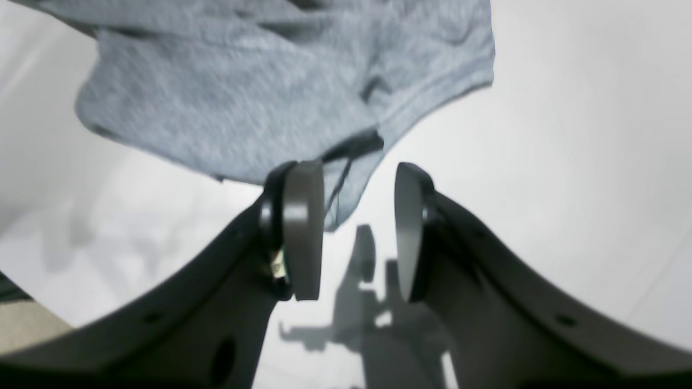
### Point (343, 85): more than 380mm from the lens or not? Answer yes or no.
no

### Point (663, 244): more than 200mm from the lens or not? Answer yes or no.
yes

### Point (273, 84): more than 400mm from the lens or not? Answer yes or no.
no

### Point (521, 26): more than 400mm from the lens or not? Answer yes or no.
no

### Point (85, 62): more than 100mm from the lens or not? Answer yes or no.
yes

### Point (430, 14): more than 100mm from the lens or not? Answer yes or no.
yes

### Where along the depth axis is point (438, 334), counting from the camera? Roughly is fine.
259mm

